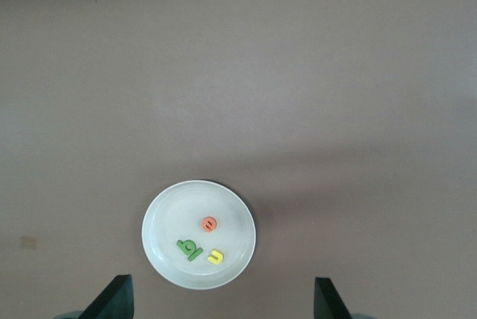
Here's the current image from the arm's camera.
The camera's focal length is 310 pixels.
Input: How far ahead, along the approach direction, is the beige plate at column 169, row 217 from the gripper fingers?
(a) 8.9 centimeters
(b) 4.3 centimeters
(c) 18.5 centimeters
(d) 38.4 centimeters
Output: (d)
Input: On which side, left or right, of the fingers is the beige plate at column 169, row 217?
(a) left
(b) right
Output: (a)
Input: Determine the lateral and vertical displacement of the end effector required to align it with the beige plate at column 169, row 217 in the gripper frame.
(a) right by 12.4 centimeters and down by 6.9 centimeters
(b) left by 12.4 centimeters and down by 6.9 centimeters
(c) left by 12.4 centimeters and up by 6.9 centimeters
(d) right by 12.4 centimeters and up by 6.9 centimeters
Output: (b)
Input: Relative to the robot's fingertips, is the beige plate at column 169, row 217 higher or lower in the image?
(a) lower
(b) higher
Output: (b)
